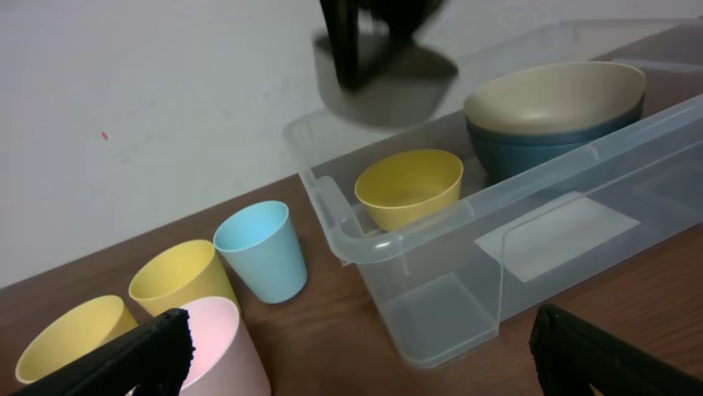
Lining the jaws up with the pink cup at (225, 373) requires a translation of 7.8 cm to the left and 11.9 cm down.
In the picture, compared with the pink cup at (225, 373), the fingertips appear higher.
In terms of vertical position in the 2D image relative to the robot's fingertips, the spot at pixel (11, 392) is further down.
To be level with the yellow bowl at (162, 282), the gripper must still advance 19.7 cm.
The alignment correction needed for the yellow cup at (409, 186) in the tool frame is 6.6 cm to the right and 10.4 cm down.
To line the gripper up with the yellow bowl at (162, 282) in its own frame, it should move 18.3 cm to the left and 14.7 cm down.
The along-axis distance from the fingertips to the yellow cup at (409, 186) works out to 32.3 cm.
